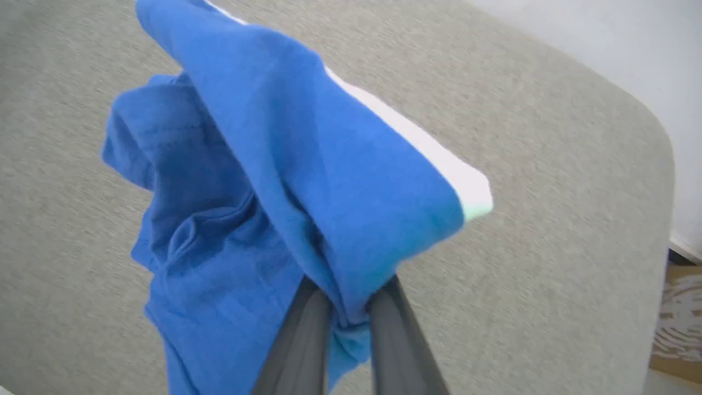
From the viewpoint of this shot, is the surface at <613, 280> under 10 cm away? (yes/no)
No
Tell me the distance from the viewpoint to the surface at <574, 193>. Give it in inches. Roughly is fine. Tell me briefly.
The surface at <574, 193> sits 9 in from the camera.
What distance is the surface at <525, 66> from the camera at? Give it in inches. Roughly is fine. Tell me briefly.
The depth of the surface at <525, 66> is 10 in.
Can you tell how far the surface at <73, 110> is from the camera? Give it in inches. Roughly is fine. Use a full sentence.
In this image, the depth of the surface at <73, 110> is roughly 7 in.
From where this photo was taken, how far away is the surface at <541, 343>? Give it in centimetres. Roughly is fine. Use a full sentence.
From where the picture was taken, the surface at <541, 343> is about 19 cm away.
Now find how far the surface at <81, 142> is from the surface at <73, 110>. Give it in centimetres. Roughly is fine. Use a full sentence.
The vector from the surface at <73, 110> to the surface at <81, 142> has a length of 3 cm.
